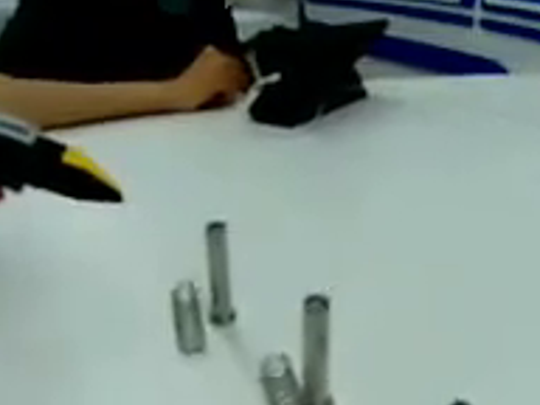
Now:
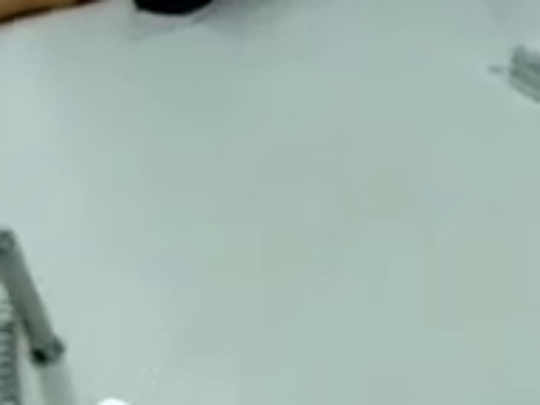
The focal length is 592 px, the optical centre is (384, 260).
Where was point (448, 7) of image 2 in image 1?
[504, 132]
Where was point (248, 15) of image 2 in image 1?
[345, 131]
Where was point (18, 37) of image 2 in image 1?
[148, 131]
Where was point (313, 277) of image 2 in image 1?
[415, 291]
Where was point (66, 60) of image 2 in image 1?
[198, 151]
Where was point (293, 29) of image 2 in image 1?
[382, 144]
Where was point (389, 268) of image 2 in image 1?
[467, 289]
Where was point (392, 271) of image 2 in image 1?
[469, 290]
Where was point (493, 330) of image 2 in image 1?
out of view
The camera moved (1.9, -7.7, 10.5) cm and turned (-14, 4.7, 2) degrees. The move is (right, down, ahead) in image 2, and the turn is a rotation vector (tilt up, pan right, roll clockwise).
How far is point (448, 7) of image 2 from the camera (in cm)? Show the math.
Same point in image 1: (504, 132)
Lens distortion: too large to triangulate
Depth ≈ 56.7 cm
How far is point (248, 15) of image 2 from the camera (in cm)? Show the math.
Same point in image 1: (345, 131)
Lens distortion: too large to triangulate
Depth ≈ 50.9 cm
